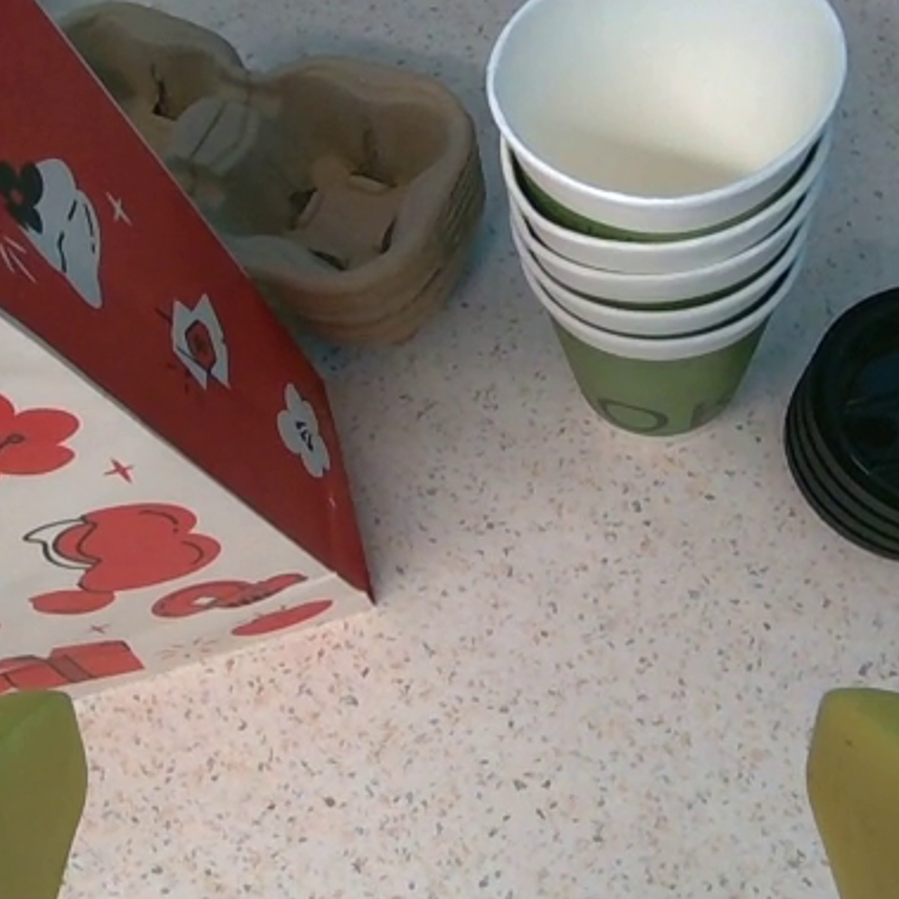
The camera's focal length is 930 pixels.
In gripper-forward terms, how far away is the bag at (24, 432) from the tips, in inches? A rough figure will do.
4

